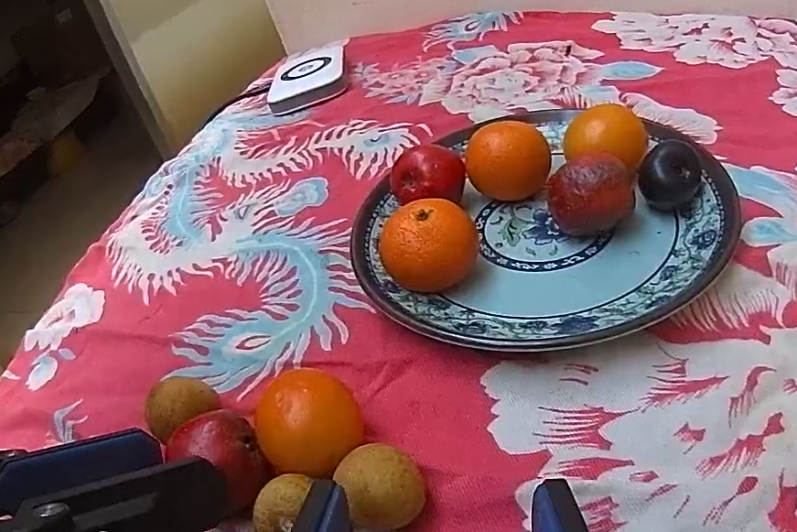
With the gripper camera view in mind, would the small orange fruit seen at (x=505, y=157) be wider than 0.016 metres?
a) Yes b) No

a

To move the small orange fruit seen at (x=505, y=157) onto the spot where the red apple seen at (x=429, y=170) is, which way and how far in camera left/right, up/down and forward/back?
a) 0.030 metres to the left / 0.005 metres down / 0.003 metres forward b) 0.030 metres to the right / 0.005 metres down / 0.003 metres forward

a

Which direction in the image, down or up, should the red apple be moved toward the blue-patterned plate seen at (x=541, y=290)?
a) up b) down

b

